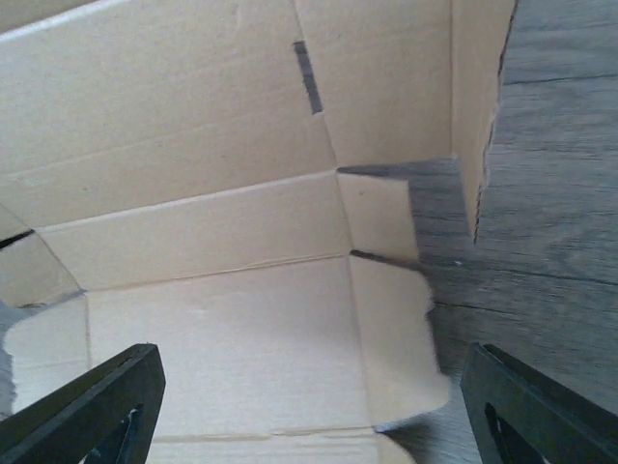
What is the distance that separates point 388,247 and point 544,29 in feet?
0.482

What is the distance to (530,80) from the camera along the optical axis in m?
0.201

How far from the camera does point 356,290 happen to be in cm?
21.0

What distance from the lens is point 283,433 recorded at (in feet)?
0.677

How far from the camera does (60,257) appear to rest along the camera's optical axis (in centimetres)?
22.6

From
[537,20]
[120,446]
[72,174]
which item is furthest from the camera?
[537,20]

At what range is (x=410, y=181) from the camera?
0.698 feet

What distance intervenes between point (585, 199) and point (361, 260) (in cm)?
11.3

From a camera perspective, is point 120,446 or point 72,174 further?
point 72,174

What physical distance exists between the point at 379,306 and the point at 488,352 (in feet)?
0.390

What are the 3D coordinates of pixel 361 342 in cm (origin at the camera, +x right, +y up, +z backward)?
(2.9, -5.9, -20.2)

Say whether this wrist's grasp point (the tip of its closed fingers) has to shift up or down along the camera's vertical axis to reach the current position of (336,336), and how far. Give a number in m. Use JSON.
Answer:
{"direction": "down", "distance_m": 0.023}

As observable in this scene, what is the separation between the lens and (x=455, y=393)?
0.592ft

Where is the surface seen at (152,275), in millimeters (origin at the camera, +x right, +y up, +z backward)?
(-101, -28, -244)

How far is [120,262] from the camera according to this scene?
0.751ft

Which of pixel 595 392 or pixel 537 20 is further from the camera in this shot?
pixel 537 20

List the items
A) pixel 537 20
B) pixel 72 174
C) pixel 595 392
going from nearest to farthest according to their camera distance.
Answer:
pixel 595 392, pixel 72 174, pixel 537 20

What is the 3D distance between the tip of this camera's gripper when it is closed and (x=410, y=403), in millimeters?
116

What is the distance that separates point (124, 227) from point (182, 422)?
124 mm

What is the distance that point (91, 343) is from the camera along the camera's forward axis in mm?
262

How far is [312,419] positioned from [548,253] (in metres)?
0.147

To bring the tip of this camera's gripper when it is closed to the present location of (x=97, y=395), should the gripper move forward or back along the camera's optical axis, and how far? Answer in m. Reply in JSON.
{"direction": "back", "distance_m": 0.027}

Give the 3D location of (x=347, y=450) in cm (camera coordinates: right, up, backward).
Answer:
(2.1, -11.3, -19.2)

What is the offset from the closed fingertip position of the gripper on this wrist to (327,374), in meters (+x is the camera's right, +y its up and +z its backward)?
(0.010, -0.043, -0.110)

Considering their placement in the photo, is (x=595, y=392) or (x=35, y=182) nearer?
(x=595, y=392)

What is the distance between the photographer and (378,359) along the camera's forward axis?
197mm

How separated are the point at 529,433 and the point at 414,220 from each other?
0.146 m
